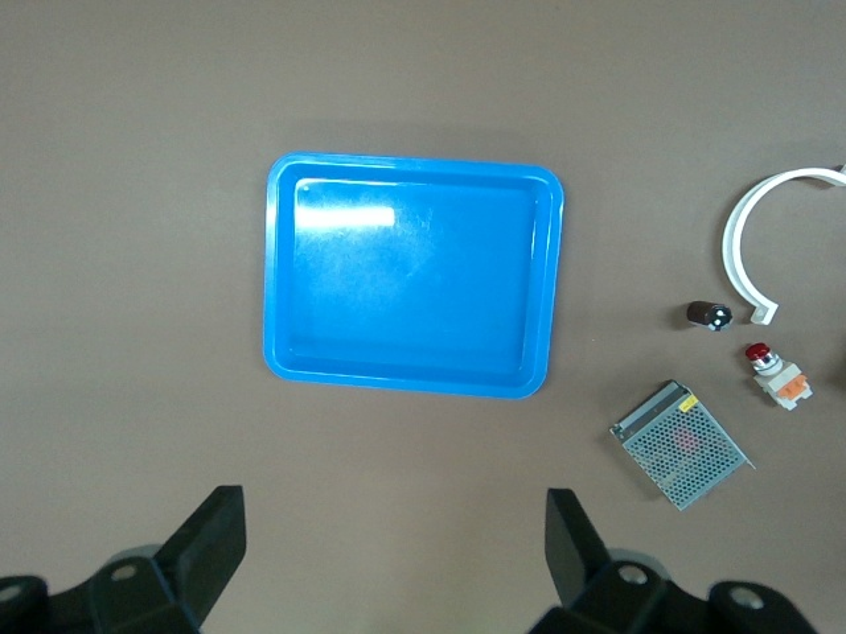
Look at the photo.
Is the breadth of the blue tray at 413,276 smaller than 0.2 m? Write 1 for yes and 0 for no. 0
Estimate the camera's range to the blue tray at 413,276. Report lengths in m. about 0.614 m
